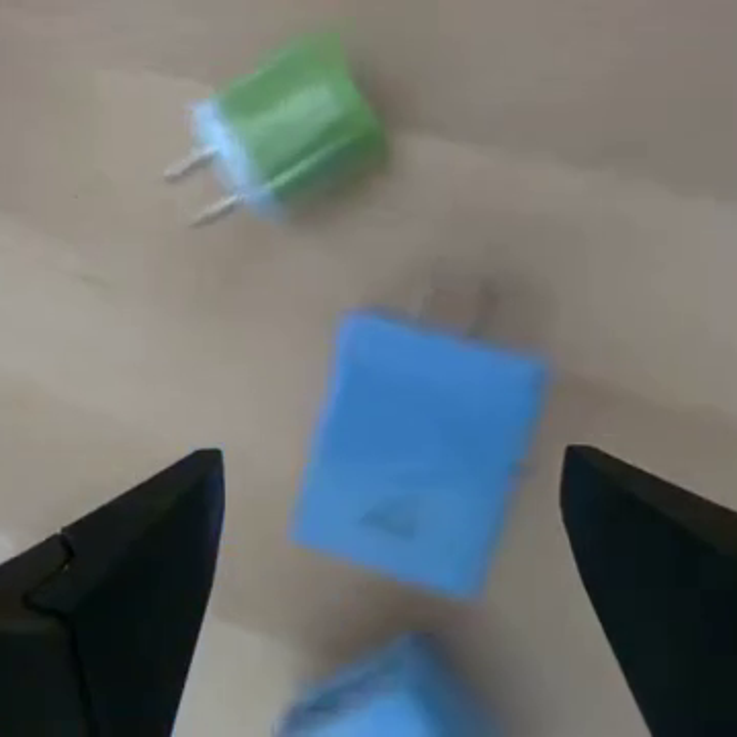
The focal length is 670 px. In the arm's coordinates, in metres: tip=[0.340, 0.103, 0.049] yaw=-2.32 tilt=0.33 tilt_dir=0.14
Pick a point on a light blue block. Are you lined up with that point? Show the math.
Light blue block: at (432, 398)
Spot straight below the gripper: (428, 428)
Error right in the picture: about 0.001 m
Error up in the picture: about 0.006 m
Picture right, in the arm's axes = (cos(yaw), sin(yaw)) = (cos(-2.32), sin(-2.32)) = (-0.681, -0.732)
Picture up, in the arm's axes = (-sin(yaw), cos(yaw)) = (0.732, -0.681)
Move = error right * picture right + error up * picture up = 0.001 * (-0.681, -0.732) + 0.006 * (0.732, -0.681) = (0.004, -0.005) m
New position = tip + move = (0.340, 0.103) + (0.004, -0.005) = (0.344, 0.098) m
Length of the move = sqrt(0.004^2 + (-0.005)^2) = 0.006 m
Lined up (within 0.02 m)? 0.006 < 0.02, so yes
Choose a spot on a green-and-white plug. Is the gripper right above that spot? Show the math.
Green-and-white plug: at (287, 125)
Spot straight below the gripper: (428, 428)
Error right in the picture: about -0.031 m
Error up in the picture: about 0.063 m
Picture right, in the arm's axes = (cos(yaw), sin(yaw)) = (cos(-2.32), sin(-2.32)) = (-0.681, -0.732)
Picture up, in the arm's axes = (-sin(yaw), cos(yaw)) = (0.732, -0.681)
Move = error right * picture right + error up * picture up = -0.031 * (-0.681, -0.732) + 0.063 * (0.732, -0.681) = (0.067, -0.020) m
New position = tip + move = (0.340, 0.103) + (0.067, -0.020) = (0.407, 0.083) m
Length of the move = sqrt(0.067^2 + (-0.020)^2) = 0.070 m
Lined up (within 0.02 m)? 0.070 >= 0.02, so no
